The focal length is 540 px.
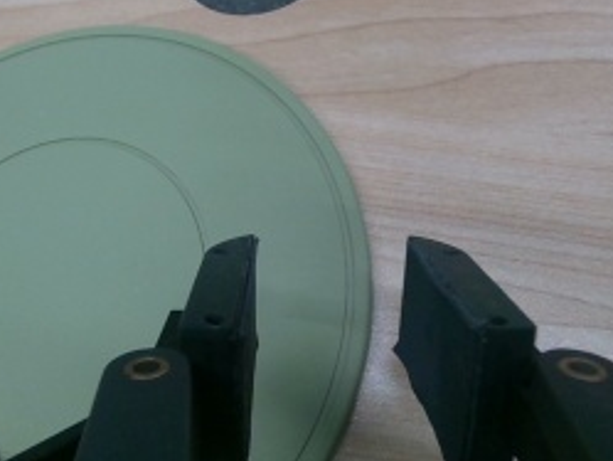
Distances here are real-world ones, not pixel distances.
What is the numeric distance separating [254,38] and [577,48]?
0.088 m

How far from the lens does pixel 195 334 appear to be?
70 mm

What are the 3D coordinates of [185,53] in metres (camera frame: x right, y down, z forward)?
(-0.036, -0.052, 0.158)

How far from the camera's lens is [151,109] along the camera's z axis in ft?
0.496

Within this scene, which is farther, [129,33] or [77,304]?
[129,33]

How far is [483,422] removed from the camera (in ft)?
0.245

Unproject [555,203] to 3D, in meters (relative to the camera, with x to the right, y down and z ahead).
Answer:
(0.060, -0.006, 0.132)

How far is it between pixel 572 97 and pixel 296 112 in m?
0.071

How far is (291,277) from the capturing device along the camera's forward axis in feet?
0.423

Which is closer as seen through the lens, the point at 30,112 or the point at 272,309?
the point at 272,309

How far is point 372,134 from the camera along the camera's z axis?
0.472 feet

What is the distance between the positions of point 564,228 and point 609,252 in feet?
0.036

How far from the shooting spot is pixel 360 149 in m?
0.143

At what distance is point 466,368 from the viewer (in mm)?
75

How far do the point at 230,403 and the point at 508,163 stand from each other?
3.84 inches

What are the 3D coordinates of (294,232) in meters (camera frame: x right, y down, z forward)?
(-0.003, 0.001, 0.133)

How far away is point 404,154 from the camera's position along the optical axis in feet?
0.462

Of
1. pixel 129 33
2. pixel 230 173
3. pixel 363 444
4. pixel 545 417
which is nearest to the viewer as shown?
pixel 545 417

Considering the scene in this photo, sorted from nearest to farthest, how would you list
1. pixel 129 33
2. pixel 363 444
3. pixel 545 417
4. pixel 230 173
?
pixel 545 417
pixel 363 444
pixel 230 173
pixel 129 33

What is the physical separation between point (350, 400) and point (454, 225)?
49 millimetres

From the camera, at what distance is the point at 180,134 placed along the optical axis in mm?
147

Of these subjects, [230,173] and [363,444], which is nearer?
[363,444]

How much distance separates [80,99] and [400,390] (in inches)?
4.73
